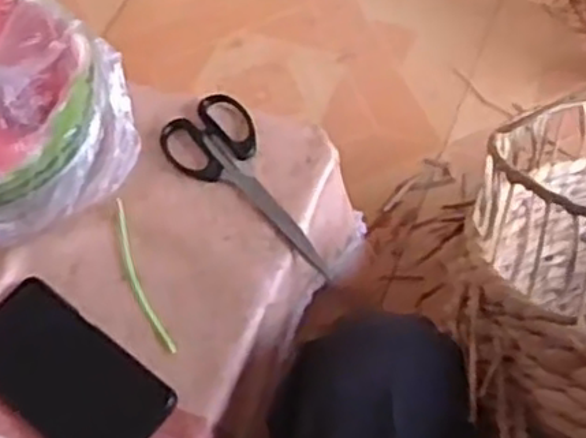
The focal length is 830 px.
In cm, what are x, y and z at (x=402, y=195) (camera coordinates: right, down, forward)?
(14.8, -3.1, 111.8)

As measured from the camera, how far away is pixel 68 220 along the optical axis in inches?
27.45

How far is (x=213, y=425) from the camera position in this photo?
2.011 feet

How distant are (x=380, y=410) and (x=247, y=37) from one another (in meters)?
0.87

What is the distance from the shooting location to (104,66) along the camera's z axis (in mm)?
660

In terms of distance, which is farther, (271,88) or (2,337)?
(271,88)

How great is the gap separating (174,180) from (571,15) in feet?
2.64

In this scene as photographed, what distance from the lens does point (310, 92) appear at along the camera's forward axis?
1261 mm

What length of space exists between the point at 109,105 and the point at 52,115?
0.07 meters

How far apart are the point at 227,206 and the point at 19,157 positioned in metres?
0.16

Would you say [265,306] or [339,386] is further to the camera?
[265,306]

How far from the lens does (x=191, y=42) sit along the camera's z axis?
1281 millimetres

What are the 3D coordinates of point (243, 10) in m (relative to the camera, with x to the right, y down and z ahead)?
(-0.076, -0.324, 1.286)

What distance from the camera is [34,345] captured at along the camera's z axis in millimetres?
661

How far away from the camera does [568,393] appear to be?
0.51 meters

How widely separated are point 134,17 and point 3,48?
70.6 centimetres

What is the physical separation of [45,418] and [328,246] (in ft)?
0.82

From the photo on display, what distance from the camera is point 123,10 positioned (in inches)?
51.45

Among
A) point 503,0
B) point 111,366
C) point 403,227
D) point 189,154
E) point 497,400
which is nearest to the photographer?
point 497,400

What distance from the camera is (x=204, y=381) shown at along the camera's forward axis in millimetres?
627

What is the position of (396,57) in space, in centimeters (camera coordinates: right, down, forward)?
(16.1, -25.2, 127.6)

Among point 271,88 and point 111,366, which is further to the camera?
point 271,88

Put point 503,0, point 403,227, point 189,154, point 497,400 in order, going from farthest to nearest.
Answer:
point 503,0 > point 403,227 > point 189,154 > point 497,400
